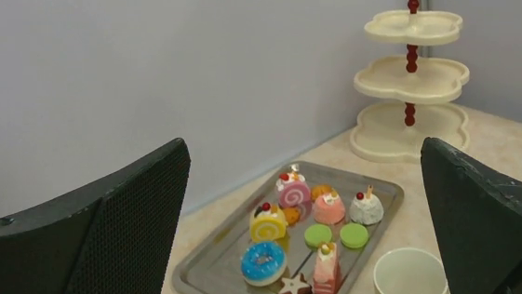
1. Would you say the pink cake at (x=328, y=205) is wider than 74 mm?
No.
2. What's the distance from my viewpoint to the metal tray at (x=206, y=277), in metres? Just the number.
0.604
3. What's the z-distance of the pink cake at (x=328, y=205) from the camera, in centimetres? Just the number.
67.5
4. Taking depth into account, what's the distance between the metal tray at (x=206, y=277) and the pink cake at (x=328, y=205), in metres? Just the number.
0.222
